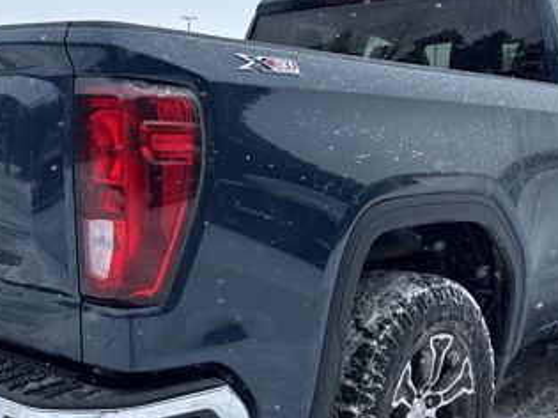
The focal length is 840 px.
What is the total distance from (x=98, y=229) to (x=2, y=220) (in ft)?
0.92

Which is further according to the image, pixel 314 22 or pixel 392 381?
pixel 314 22

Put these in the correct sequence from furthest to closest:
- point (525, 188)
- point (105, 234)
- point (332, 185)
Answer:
point (525, 188)
point (332, 185)
point (105, 234)

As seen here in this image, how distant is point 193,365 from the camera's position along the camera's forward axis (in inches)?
71.5

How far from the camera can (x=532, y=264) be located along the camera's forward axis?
114 inches

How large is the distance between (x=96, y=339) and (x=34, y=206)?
1.04ft

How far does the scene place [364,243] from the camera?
2140 mm

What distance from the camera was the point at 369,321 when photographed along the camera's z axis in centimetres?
222

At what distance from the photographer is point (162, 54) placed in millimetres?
1779

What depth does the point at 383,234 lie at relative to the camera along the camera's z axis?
7.80 ft

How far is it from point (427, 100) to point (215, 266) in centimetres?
92

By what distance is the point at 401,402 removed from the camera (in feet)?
7.64

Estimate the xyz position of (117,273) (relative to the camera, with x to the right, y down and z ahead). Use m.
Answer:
(-0.33, 0.13, 1.73)

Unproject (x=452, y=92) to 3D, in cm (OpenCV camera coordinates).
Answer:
(51, -34, 251)

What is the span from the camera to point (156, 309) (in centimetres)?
174

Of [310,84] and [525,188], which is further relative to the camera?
[525,188]

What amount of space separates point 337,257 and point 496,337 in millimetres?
1094

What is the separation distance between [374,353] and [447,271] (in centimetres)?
81

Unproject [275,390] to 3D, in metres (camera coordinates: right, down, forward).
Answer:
(-0.01, 0.43, 1.95)

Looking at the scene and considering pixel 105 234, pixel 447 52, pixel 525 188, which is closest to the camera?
pixel 105 234

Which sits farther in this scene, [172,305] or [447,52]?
[447,52]

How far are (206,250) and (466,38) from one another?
207 centimetres

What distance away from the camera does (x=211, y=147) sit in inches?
70.5
